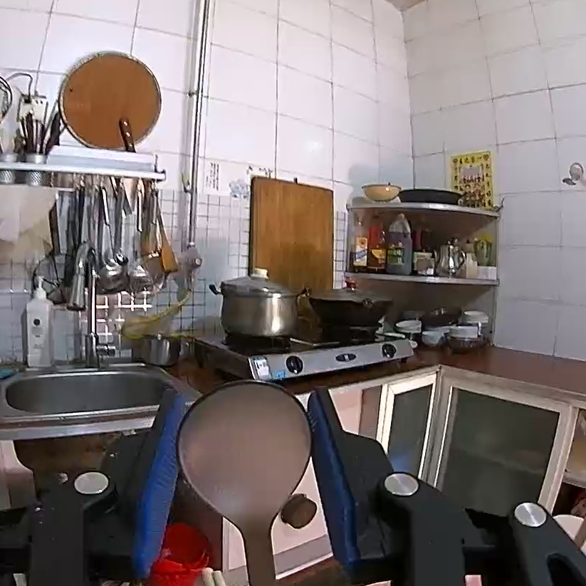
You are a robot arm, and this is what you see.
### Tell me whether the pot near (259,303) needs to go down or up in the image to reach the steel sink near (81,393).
down

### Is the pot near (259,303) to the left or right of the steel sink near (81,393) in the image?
right

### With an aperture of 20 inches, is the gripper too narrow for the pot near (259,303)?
no

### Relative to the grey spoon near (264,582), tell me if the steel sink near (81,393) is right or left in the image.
left

